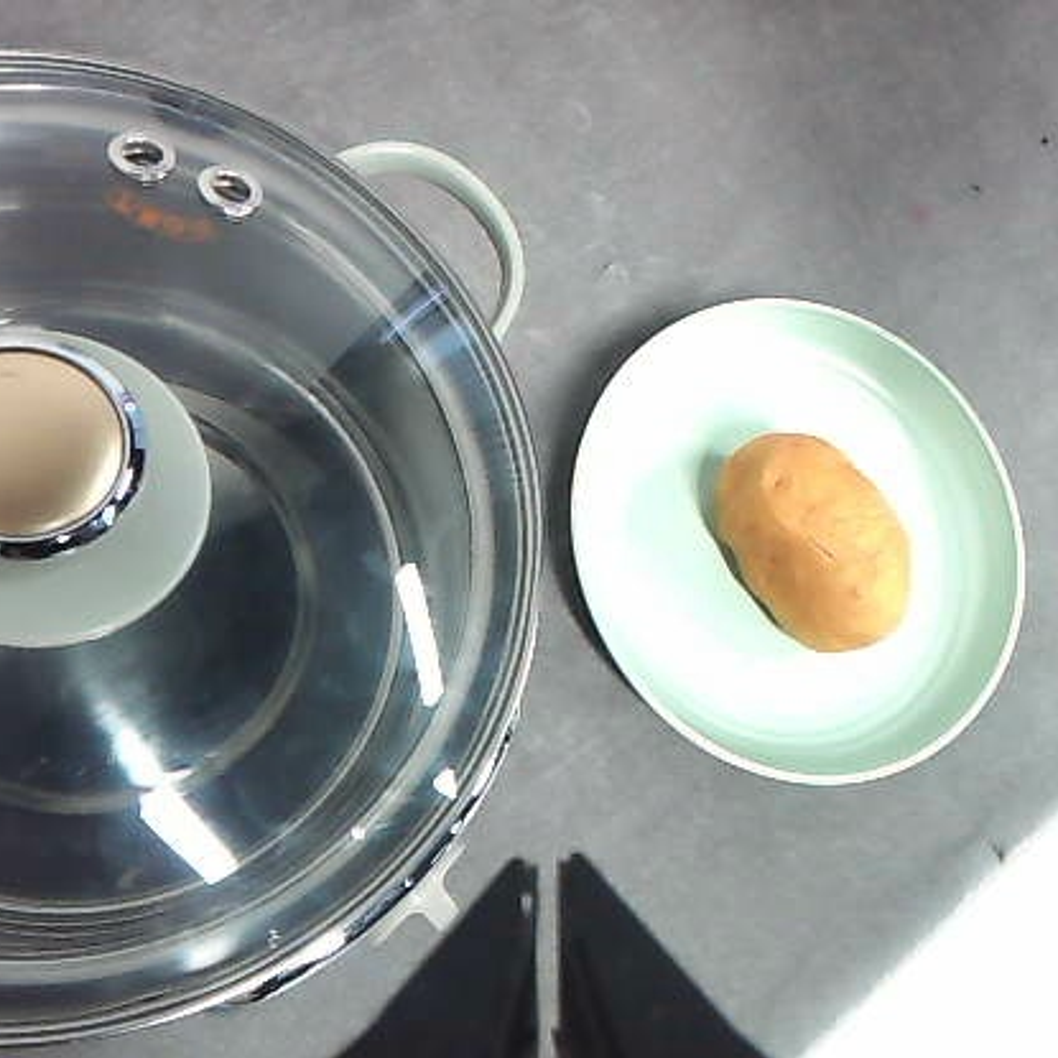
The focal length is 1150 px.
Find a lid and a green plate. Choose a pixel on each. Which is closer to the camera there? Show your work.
Lid: at (126, 447), depth ≈ 23.6 cm
Green plate: at (738, 370), depth ≈ 50.2 cm
Comparison: 23.6 < 50.2
Closer to the camera: lid
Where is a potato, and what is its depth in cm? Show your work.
Position in the image: (817, 536)
Edges: (746, 444), (881, 636)
Span in the image = √((881 − 746)² + (636 − 444)²) = 235 px
Physical span ≈ 9.3 cm
Depth = focal length × physical span ÷ span in the image = 1150 × 9.3 ÷ 235 = 45.5 cm
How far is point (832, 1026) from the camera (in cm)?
45.8
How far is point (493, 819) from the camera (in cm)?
44.0
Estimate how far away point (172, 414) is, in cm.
25.8
